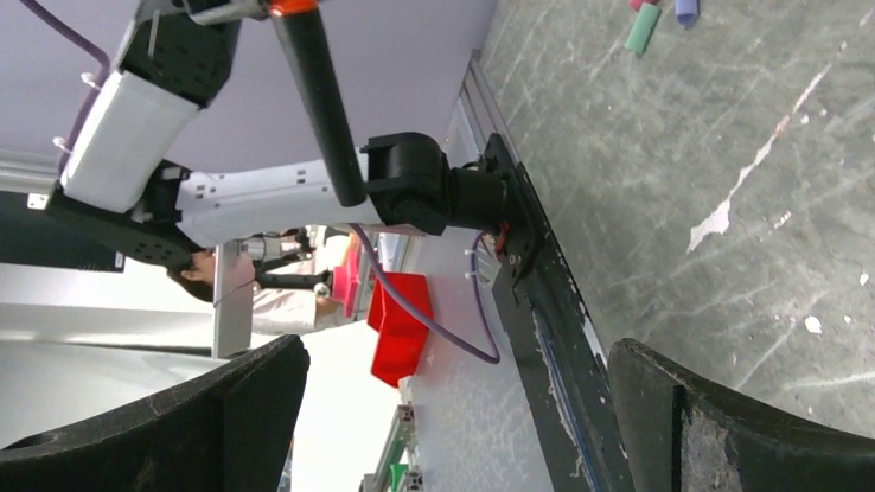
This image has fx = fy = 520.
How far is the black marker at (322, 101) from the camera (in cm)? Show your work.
True size ≈ 1.4 cm
Endpoints: (304, 106), (341, 96)
Size in pixels = √((341 − 304)² + (106 − 96)²) = 38 px
Distance = focal length × true size / size in pixels = 520 × 1.4 / 38 = 19.2 cm
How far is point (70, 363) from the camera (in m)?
2.992
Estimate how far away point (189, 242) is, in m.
0.509
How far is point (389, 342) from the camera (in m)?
0.815
